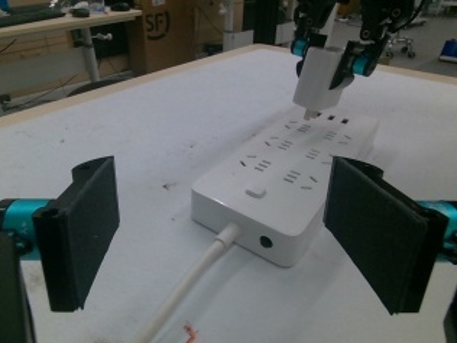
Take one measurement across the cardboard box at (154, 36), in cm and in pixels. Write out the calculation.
Physical size ≈ 57.6 cm
Endpoints: (129, 36), (194, 36)
Size in the image = 194 − 129 = 65 px
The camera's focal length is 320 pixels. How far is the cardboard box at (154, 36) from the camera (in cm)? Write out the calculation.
Depth = focal length × physical size ÷ size in the image = 320 × 57.6 ÷ 65 = 283.6 cm
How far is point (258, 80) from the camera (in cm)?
52.2
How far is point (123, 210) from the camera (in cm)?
25.9
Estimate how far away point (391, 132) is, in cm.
36.3
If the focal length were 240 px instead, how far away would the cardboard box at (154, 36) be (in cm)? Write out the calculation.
Depth = focal length × physical size ÷ size in the image = 240 × 57.6 ÷ 65 = 212.7 cm
